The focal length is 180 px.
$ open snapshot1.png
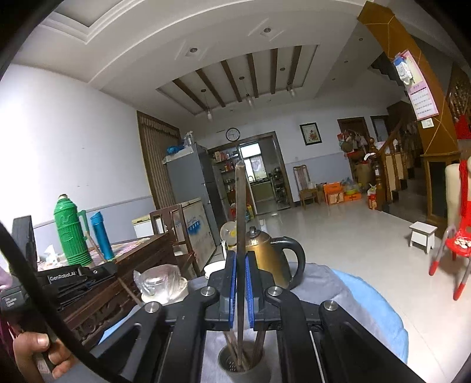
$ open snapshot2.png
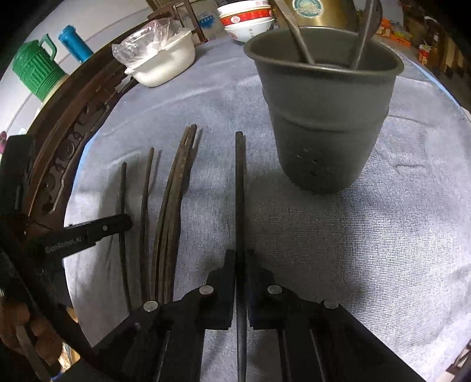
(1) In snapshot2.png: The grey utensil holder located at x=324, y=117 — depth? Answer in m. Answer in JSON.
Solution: {"result_m": 0.05}
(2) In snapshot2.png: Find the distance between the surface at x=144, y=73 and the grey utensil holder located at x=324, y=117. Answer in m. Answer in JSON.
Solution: {"result_m": 0.41}
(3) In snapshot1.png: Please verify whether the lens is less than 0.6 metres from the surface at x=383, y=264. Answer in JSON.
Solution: {"result": false}
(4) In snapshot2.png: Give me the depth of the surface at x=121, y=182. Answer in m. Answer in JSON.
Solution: {"result_m": 0.20}
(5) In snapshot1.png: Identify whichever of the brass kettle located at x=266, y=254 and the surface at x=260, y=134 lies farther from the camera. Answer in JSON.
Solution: {"result": "surface at x=260, y=134"}
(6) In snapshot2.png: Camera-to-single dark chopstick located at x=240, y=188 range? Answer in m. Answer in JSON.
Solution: {"result_m": 0.14}
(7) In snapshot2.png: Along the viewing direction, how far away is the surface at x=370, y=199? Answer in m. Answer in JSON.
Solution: {"result_m": 0.11}
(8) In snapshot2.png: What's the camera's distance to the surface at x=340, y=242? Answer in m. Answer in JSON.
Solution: {"result_m": 0.10}
